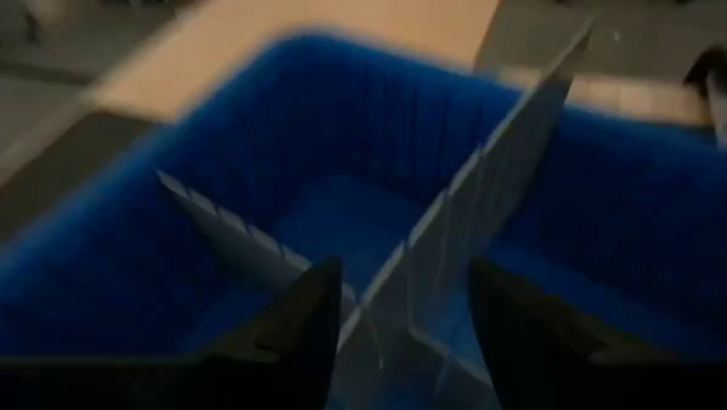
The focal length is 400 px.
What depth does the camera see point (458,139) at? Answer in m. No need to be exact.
0.37 metres
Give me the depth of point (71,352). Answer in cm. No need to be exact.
32 centimetres
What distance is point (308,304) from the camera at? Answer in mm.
74 millimetres
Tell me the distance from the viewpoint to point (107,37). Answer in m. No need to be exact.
2.73 metres
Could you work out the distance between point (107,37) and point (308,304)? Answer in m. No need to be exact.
3.40 metres
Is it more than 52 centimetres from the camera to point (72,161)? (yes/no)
yes
